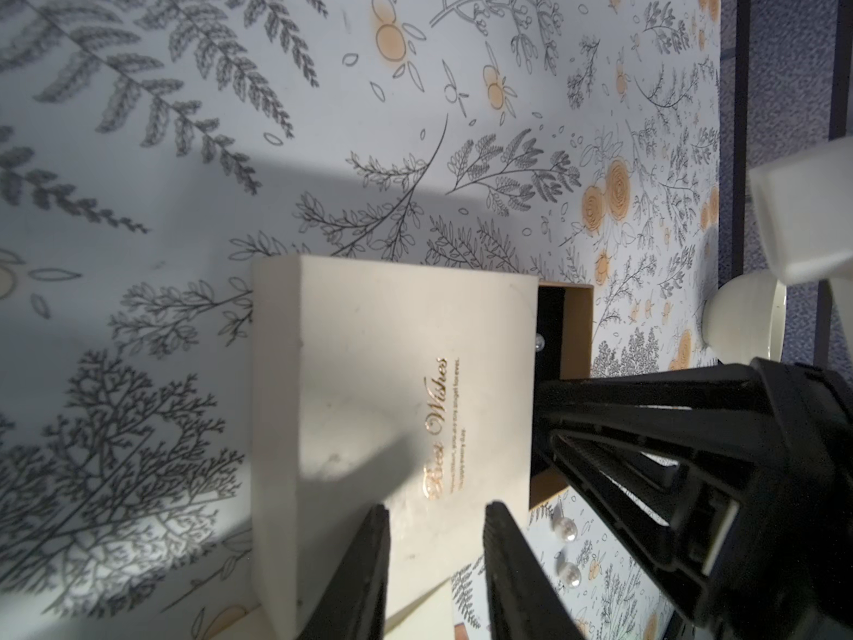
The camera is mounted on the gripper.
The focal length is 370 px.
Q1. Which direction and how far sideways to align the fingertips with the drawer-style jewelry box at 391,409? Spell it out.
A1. One centimetre to the left

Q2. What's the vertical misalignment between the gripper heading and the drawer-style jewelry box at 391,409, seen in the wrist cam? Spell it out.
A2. Two centimetres up

